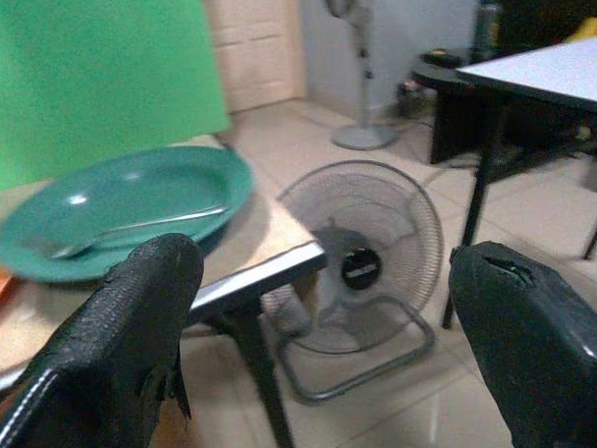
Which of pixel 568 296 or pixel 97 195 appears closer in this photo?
pixel 568 296

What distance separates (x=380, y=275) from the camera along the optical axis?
2.904ft

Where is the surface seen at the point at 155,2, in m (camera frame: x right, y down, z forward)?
(-0.174, -0.270, 0.489)

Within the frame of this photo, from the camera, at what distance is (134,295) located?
67mm

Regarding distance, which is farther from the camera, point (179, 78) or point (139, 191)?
point (179, 78)

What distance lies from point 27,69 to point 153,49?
0.471 ft

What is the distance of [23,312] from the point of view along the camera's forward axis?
0.308 m

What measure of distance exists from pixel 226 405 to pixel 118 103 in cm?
73.0

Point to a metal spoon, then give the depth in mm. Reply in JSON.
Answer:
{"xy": [69, 250], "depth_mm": 354}

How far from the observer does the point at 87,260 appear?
0.343 meters

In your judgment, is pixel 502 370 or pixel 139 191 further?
pixel 139 191

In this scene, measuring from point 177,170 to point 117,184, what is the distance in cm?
6.8

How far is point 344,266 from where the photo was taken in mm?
841

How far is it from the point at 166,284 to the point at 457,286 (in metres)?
0.066

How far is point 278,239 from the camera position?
0.353m

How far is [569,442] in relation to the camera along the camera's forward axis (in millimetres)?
65

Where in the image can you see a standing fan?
[362,38]

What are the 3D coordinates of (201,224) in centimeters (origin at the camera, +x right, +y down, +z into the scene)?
(-8.7, 0.1, 36.4)

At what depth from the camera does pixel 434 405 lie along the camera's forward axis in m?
0.891
